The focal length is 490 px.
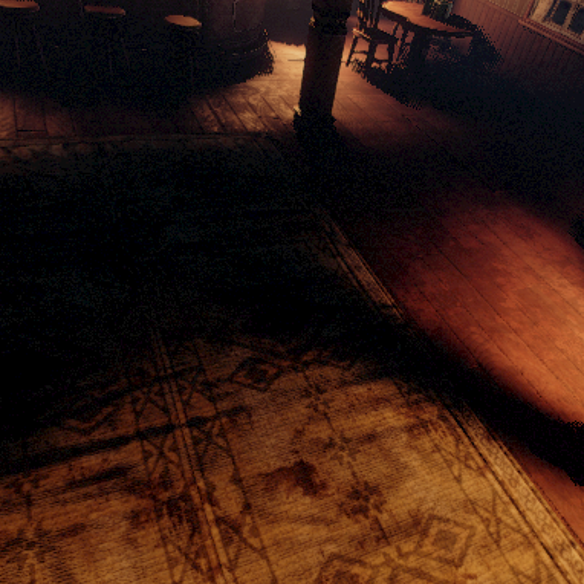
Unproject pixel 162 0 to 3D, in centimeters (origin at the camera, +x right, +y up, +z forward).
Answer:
(-155, 349, 636)

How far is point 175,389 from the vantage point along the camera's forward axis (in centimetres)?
281

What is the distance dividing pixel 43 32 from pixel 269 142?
3.12 metres

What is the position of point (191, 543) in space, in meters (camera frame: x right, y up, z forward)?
(-0.46, -1.17, 2.18)

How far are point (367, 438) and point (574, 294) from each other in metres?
2.58

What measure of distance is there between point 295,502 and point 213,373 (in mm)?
927

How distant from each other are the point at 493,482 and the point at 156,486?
71.5 inches

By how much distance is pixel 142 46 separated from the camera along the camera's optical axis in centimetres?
653

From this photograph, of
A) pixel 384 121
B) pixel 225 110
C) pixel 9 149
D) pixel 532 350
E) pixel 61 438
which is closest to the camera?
pixel 61 438

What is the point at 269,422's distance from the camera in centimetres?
272

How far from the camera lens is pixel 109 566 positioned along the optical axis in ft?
6.77

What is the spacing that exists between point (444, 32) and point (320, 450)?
6450 mm

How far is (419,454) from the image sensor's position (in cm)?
269

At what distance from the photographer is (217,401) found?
2.79 metres

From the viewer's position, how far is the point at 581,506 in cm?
260

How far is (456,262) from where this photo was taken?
425cm

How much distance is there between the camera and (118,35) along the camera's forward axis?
5.90 m

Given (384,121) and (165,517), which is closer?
(165,517)

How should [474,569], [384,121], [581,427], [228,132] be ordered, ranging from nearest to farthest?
[474,569] → [581,427] → [228,132] → [384,121]

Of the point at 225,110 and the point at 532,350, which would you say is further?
the point at 225,110

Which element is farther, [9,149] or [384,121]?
[384,121]

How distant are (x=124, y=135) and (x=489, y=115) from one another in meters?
5.03

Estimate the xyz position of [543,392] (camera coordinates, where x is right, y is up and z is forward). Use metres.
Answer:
(1.72, -0.69, 3.23)
